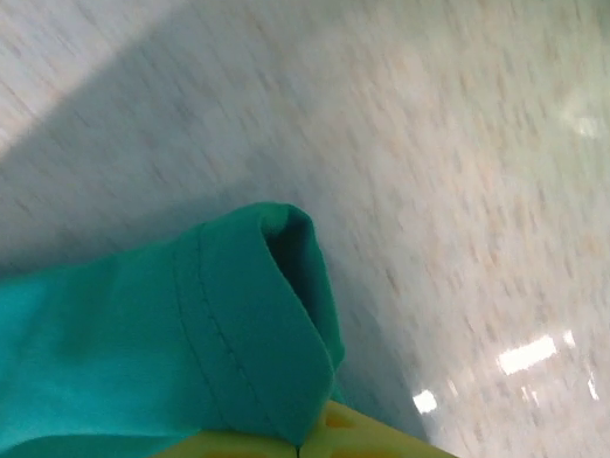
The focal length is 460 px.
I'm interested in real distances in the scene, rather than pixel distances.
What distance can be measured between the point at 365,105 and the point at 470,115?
3.6 cm

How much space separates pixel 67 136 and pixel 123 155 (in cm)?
2.2

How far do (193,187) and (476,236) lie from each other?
10.4 centimetres

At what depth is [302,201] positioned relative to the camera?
6.57 inches

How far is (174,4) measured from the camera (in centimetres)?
15.6

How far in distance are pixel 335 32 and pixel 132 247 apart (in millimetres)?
107

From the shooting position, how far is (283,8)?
15.4 cm

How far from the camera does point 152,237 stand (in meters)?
0.173

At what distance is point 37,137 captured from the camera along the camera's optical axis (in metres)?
0.167

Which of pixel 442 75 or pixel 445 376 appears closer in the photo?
pixel 442 75

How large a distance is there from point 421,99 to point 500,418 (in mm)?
128

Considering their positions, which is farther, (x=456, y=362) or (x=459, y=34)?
(x=456, y=362)

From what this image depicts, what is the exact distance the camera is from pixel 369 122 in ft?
0.525

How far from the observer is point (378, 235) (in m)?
0.168

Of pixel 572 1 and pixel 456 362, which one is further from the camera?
pixel 456 362

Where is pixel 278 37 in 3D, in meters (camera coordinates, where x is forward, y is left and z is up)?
(0.156, 0.009, 0.064)

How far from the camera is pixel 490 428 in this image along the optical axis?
18.1 centimetres

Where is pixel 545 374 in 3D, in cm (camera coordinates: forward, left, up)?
(17.5, -9.3, -5.6)

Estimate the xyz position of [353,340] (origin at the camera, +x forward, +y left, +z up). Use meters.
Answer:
(0.177, -0.019, -0.044)

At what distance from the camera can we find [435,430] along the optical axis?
18.3 centimetres

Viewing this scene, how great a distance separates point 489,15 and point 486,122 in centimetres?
3.3
